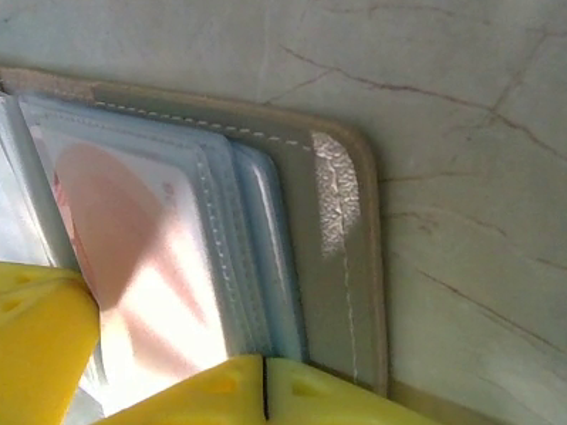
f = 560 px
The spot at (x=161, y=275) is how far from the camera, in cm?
10.5 cm

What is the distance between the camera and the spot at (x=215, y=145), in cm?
8.0 cm

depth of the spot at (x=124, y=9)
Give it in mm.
88 mm

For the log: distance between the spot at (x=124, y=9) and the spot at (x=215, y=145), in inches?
1.2 in

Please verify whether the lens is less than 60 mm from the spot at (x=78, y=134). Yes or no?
no

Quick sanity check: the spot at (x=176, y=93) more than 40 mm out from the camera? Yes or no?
yes

